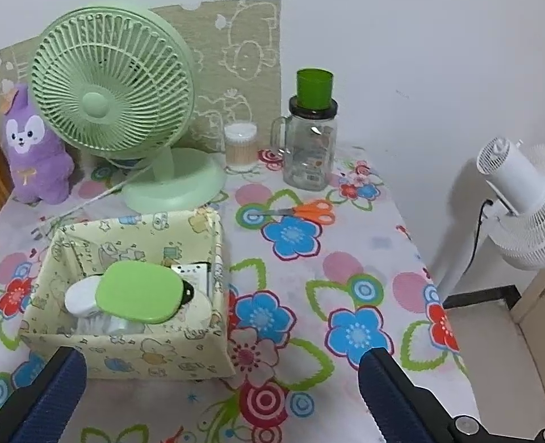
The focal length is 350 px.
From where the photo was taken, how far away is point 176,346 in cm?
26.3

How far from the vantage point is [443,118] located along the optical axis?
657 mm

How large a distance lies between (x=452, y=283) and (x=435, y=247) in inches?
6.05

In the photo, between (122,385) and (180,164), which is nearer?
(122,385)

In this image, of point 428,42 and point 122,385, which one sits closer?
point 122,385

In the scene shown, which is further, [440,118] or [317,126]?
[440,118]

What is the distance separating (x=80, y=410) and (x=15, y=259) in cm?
29.1

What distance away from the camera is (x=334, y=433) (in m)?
0.287

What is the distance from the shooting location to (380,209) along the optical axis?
530 millimetres

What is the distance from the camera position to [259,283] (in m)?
0.421

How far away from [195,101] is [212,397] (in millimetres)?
321

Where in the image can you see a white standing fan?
(537, 206)

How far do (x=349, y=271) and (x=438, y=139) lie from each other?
1.446 ft

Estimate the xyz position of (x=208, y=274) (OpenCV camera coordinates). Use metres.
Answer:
(-0.075, 0.062, 0.399)

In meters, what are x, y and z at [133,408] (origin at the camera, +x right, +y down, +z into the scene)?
(-0.136, 0.188, 0.295)

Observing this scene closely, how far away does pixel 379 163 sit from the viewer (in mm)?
717

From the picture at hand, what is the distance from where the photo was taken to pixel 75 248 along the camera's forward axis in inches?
14.57

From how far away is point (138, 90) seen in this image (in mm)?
331
